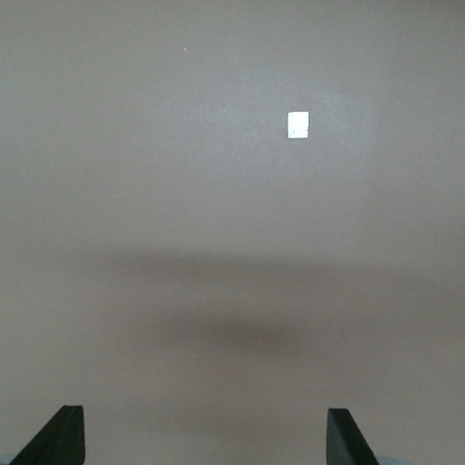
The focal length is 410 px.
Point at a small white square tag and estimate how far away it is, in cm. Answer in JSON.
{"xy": [299, 125], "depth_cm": 50.0}
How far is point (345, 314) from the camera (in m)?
0.544
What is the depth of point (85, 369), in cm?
57.7
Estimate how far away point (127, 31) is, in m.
0.488
